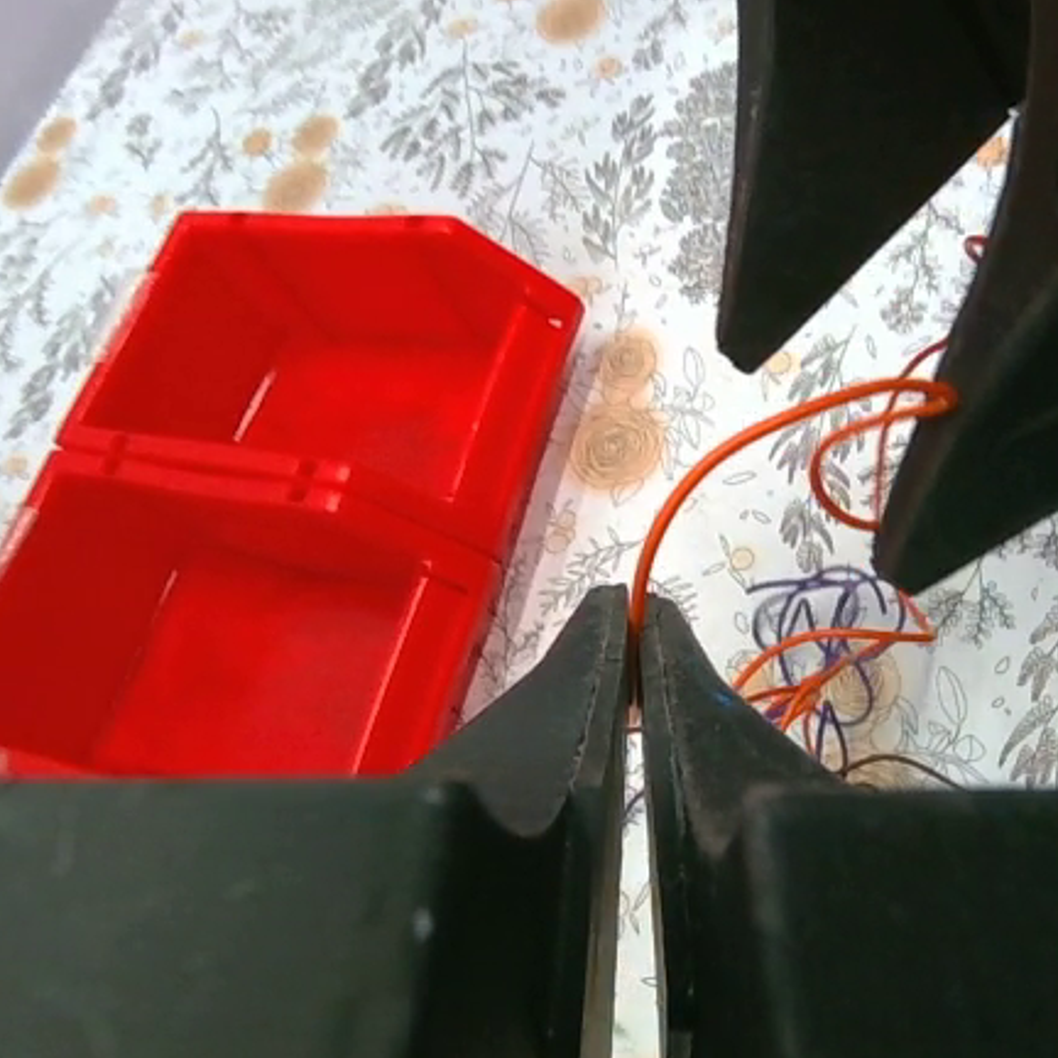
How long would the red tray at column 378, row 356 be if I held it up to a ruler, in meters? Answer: around 0.185 m
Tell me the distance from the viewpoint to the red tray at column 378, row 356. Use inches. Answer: around 18.1 in
